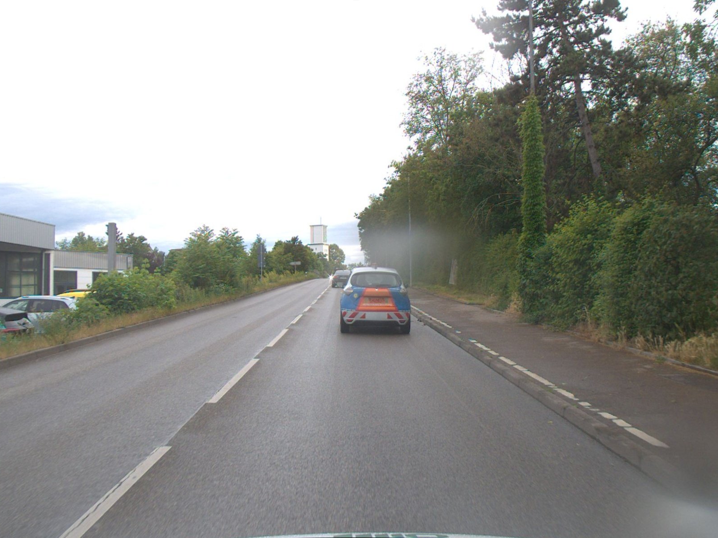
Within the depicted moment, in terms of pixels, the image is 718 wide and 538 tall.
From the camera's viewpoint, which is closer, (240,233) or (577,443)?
(577,443)

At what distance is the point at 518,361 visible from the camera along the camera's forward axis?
1142cm

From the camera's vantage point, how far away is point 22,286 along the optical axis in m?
41.1

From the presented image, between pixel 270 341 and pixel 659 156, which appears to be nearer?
pixel 270 341

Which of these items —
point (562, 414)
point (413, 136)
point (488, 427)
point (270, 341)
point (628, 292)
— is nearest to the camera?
point (488, 427)

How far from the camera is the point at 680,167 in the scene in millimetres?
26137

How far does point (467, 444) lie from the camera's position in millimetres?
6504

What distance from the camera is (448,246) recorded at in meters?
47.1

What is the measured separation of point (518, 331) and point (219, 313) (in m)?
12.7

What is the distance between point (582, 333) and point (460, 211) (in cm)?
2447

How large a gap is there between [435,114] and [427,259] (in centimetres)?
1590

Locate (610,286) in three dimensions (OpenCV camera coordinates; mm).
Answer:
(4588, 301, 13231)

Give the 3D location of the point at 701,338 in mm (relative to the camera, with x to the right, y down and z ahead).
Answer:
(4862, 942, 10338)

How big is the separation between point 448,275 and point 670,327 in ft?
118

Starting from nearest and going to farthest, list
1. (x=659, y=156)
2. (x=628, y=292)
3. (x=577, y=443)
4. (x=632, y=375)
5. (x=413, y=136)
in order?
(x=577, y=443) < (x=632, y=375) < (x=628, y=292) < (x=659, y=156) < (x=413, y=136)

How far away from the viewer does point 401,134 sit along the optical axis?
48.8 meters

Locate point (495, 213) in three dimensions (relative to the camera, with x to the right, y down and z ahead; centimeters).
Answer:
(659, -257, 3497)

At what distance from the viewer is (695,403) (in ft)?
25.1

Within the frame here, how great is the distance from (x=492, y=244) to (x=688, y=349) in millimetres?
21576

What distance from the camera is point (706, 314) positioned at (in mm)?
11147

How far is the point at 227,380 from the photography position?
32.1ft

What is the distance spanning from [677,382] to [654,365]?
4.47ft

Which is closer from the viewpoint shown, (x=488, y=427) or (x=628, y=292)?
(x=488, y=427)
